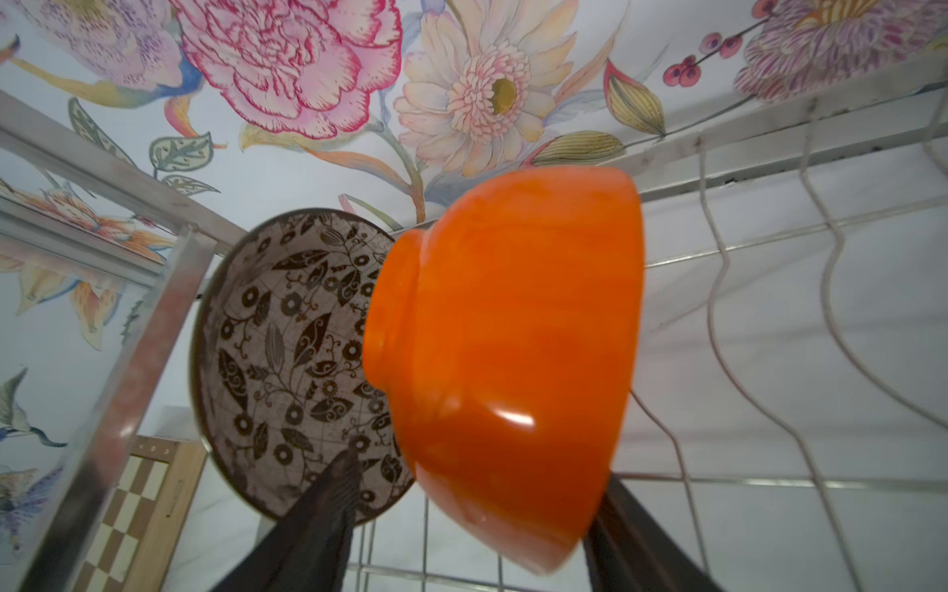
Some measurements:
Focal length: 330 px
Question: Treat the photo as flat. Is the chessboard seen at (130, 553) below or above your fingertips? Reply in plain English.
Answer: In the photo, the chessboard seen at (130, 553) is below the fingertips.

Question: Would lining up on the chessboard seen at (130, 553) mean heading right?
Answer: No

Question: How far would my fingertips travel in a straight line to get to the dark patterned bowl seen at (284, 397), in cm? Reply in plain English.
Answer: Distance is 9.5 centimetres.

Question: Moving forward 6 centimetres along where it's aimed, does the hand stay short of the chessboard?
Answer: Yes

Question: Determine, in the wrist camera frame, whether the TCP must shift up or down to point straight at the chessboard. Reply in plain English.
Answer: Down in the wrist-cam view.

